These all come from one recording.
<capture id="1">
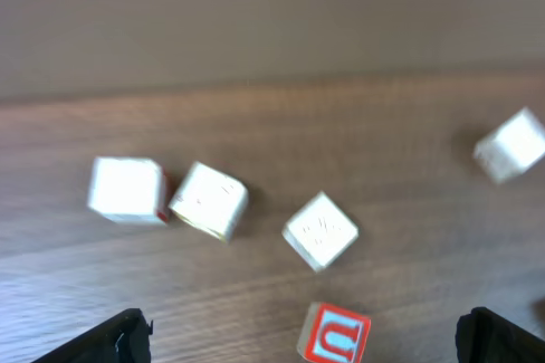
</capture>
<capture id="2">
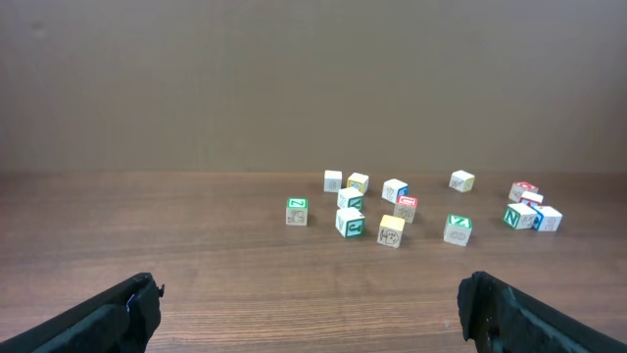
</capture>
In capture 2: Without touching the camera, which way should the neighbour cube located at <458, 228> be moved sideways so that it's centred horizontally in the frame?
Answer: Left.
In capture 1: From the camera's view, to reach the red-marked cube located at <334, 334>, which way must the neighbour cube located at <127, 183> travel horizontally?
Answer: Right.
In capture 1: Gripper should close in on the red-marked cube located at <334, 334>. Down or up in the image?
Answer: Down.
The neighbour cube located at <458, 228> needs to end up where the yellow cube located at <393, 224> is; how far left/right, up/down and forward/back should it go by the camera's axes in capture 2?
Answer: Left by 91 mm, up by 8 mm, back by 5 mm.
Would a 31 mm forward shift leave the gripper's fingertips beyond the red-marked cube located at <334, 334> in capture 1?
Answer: No.
